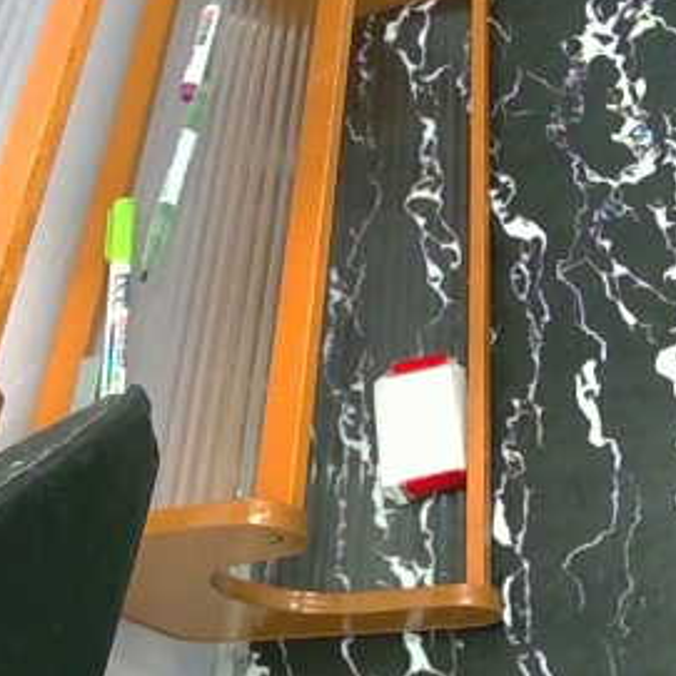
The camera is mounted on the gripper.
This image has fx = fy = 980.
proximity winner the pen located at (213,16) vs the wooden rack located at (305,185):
The wooden rack
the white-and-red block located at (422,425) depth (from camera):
54.5 cm
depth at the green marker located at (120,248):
49.3 cm
